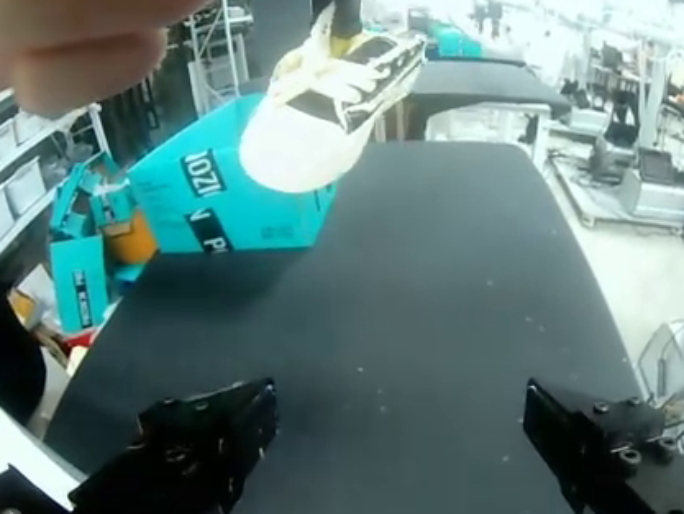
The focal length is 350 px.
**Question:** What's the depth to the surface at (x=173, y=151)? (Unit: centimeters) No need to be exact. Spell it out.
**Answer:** fifty-three centimetres

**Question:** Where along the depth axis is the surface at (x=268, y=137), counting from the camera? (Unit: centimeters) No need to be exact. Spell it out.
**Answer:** twenty-four centimetres

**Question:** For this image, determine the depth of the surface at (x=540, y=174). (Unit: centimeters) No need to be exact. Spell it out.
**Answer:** fifty-six centimetres

